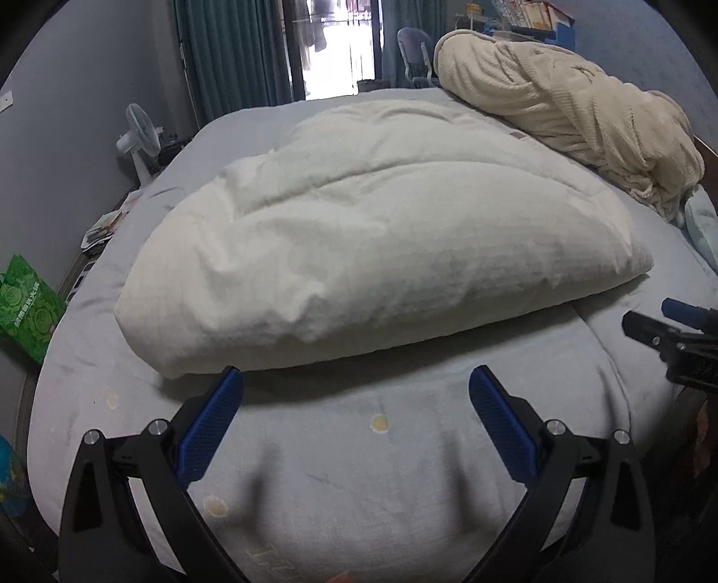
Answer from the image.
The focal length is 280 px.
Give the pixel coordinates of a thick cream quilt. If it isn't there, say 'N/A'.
(359, 251)

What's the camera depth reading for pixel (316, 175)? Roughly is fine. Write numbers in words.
One hundred eighty-eight millimetres.

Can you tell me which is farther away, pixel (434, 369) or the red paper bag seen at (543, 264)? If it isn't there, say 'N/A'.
N/A

